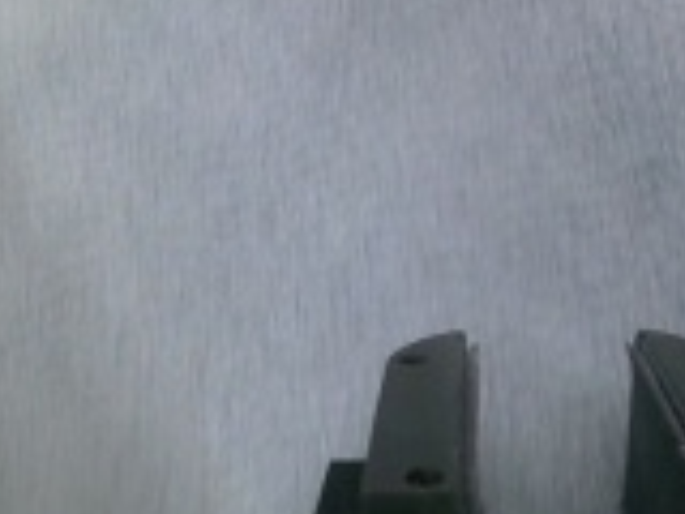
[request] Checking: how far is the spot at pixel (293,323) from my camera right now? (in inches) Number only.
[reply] 5.2
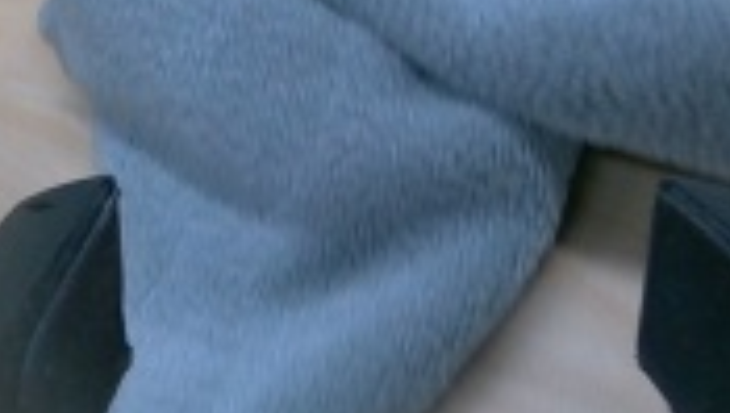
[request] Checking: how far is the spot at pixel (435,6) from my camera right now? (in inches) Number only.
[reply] 7.0
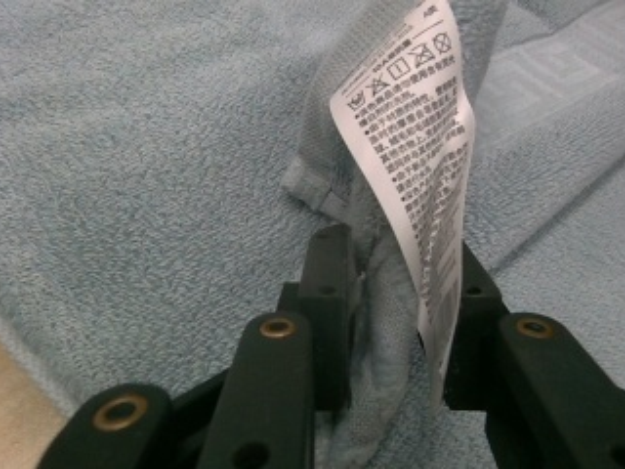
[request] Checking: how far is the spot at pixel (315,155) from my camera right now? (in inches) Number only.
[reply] 5.3
